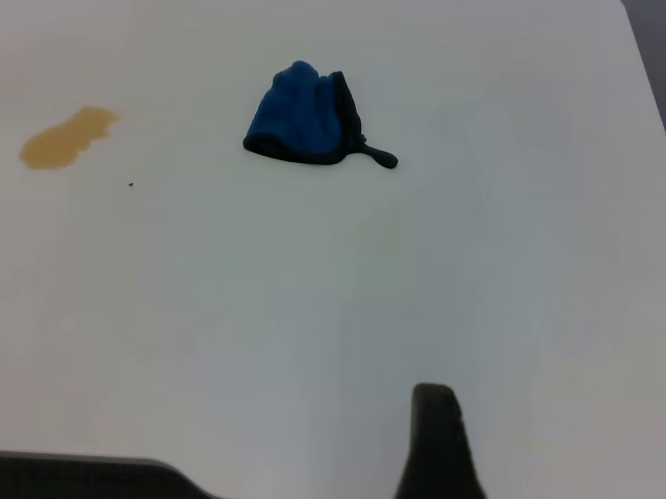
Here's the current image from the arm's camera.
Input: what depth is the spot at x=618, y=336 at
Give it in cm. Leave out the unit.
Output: 52.2
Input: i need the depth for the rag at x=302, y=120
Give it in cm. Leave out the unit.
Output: 62.1
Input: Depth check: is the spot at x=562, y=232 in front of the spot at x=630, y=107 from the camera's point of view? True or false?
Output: true
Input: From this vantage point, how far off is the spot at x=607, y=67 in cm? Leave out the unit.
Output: 69.7
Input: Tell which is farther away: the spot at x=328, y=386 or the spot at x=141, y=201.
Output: spot at x=141, y=201
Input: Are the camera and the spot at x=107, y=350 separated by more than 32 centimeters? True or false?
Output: true
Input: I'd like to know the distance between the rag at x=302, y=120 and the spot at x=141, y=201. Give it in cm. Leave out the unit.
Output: 17.3
